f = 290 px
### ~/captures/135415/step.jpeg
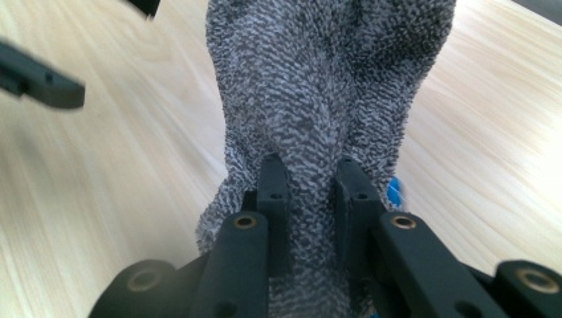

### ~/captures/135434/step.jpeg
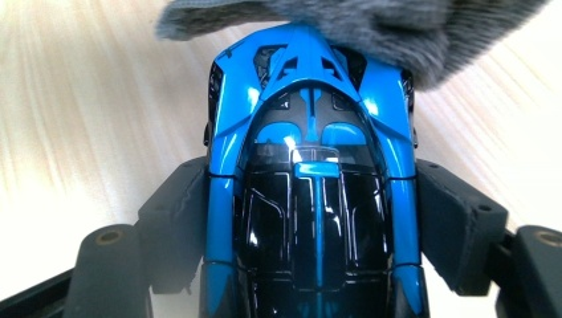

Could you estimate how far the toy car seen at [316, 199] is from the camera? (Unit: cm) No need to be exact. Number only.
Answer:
7
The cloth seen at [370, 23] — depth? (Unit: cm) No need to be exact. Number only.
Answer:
8
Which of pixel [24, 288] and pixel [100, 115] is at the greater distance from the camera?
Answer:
pixel [100, 115]
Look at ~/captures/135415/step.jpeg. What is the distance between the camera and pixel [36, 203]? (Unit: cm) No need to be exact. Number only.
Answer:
21
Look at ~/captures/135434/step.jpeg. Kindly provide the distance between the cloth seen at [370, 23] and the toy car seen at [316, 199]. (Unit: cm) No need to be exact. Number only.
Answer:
5
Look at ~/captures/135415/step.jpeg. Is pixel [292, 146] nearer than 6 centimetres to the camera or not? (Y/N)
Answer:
N
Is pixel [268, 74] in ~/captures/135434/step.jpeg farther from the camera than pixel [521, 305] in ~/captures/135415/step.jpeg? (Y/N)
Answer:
Y
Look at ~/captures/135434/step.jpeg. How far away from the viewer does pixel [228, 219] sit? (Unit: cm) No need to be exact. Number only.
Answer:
8
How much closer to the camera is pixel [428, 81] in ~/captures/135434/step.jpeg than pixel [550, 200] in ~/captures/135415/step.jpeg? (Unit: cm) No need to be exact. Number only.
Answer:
12
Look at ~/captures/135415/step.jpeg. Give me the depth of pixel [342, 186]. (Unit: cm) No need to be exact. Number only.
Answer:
7
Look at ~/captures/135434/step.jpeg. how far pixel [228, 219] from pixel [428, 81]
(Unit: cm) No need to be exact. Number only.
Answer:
7
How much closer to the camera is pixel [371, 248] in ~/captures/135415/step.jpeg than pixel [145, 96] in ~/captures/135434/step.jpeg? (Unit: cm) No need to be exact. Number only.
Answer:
12
